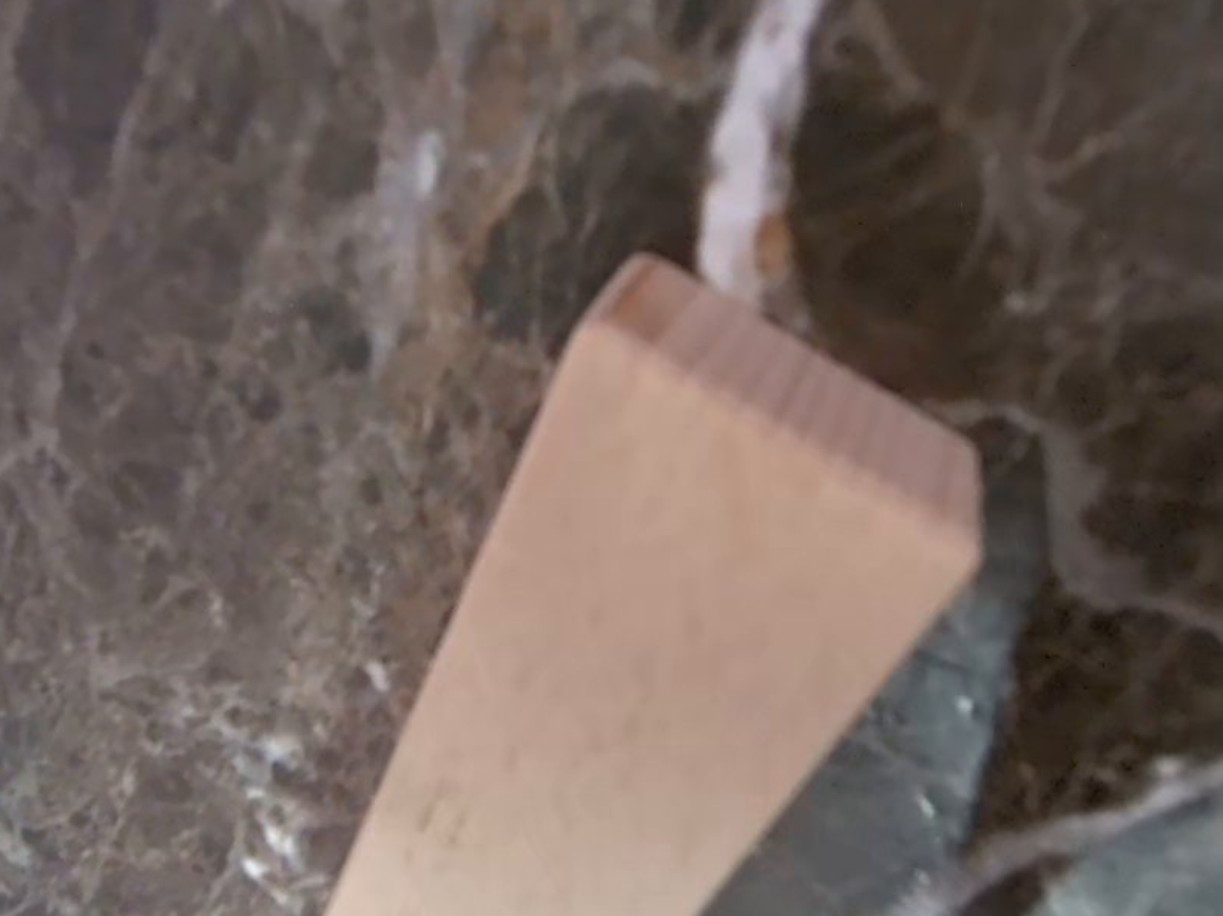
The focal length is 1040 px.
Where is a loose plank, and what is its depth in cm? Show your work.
Pixel: (630, 716)
Endpoints: (450, 618), (777, 817)
Span in pixels = √((777 - 450)² + (817 - 618)²) = 383 px
Physical span ≈ 2.8 cm
Depth = focal length × physical span / span in pixels = 1040 × 2.8 / 383 = 7.6 cm
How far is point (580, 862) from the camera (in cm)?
8.6
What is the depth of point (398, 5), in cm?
7.3
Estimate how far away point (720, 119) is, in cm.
7.1
